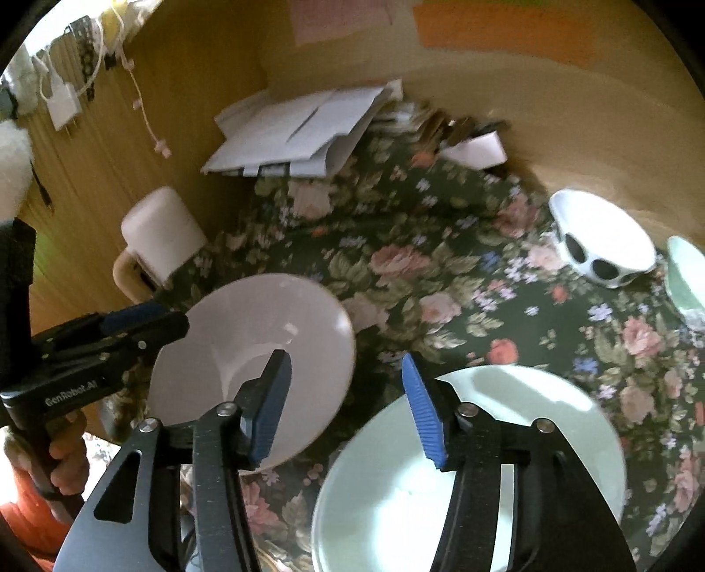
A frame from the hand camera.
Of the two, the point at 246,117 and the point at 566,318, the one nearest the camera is the point at 566,318.
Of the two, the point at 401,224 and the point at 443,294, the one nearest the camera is the point at 443,294.
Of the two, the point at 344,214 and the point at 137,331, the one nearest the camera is the point at 137,331.
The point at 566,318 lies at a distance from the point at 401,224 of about 202 mm.
